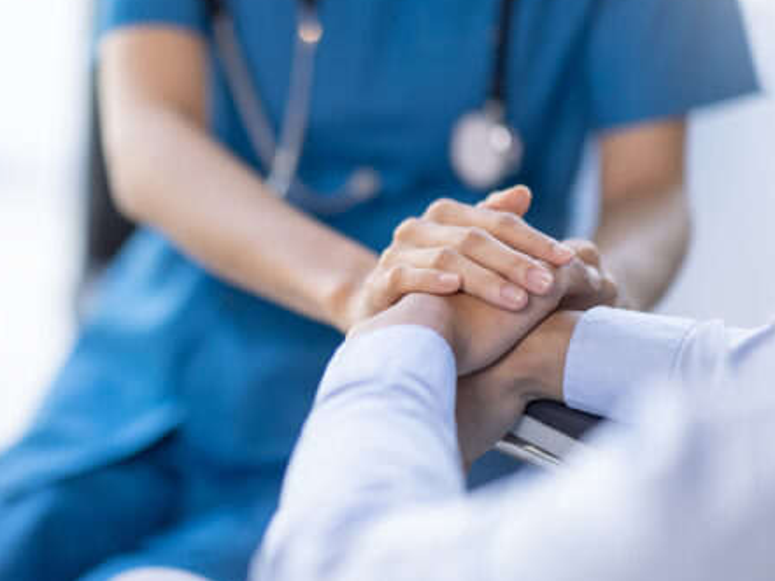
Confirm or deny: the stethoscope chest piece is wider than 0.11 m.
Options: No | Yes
No
